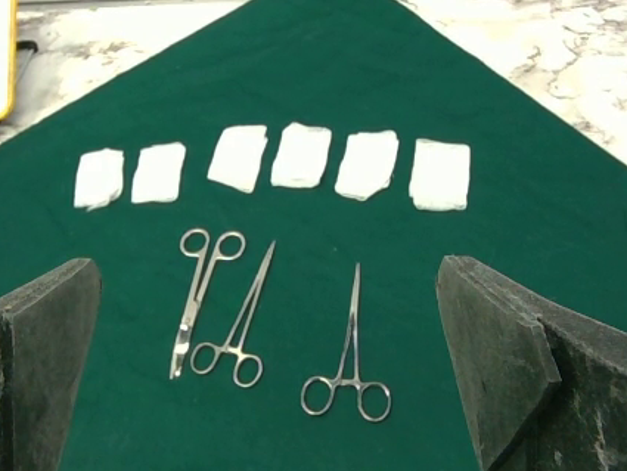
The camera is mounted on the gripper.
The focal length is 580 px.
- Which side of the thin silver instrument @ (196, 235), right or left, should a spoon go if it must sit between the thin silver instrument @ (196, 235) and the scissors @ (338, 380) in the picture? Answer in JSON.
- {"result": "right"}
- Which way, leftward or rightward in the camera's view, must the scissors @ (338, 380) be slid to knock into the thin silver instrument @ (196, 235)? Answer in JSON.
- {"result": "leftward"}
